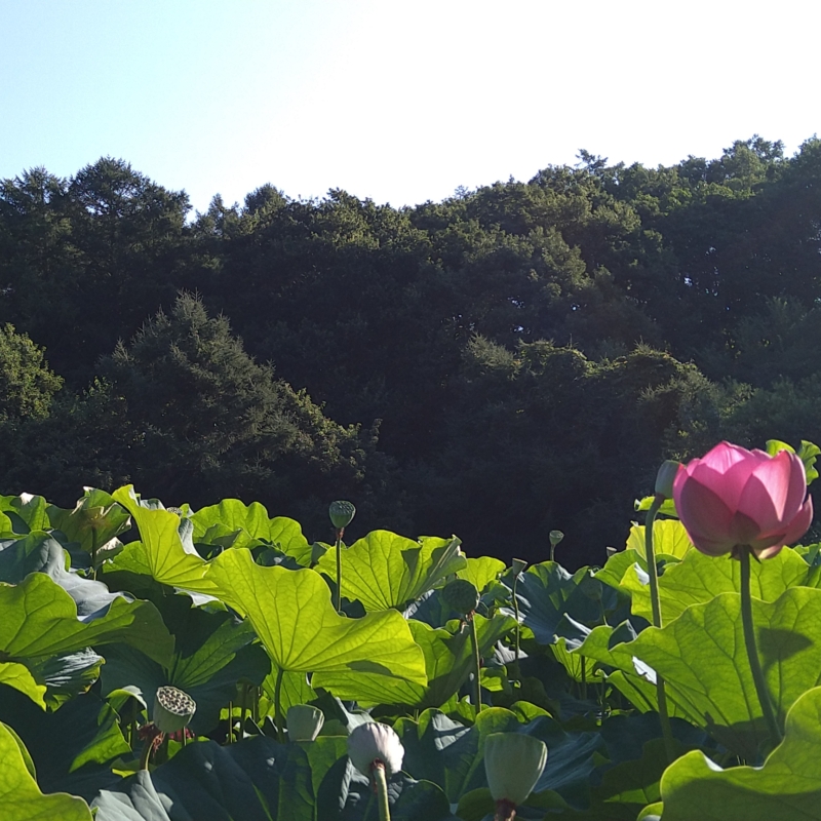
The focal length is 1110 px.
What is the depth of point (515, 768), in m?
0.576
